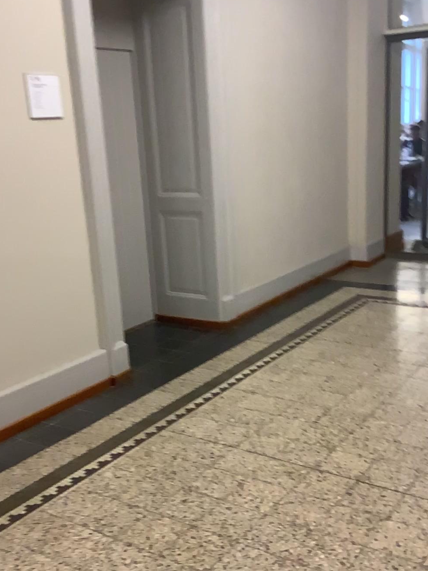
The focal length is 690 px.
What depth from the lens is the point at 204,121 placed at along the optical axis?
15.6 feet

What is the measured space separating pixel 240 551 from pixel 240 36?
3.78 meters

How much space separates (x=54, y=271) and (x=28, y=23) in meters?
1.24

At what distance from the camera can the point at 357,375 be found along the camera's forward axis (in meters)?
3.93

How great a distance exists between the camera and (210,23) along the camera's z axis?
4.68 metres

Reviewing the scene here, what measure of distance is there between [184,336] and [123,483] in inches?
79.1

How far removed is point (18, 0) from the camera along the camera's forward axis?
11.1 feet

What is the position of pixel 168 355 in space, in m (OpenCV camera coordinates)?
(-0.29, 0.45, 4.45)

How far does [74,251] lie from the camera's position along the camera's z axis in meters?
3.84

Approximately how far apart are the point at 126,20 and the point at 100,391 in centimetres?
257

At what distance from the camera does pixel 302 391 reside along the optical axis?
148 inches

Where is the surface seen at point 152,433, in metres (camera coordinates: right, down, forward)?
(-0.30, 0.72, 3.35)

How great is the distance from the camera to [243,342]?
4.60 metres

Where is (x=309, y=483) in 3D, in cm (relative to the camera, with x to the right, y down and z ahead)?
(39, 81, 282)

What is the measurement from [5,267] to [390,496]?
2079mm

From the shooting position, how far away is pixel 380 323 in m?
4.81

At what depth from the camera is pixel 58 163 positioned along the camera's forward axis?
3675 millimetres
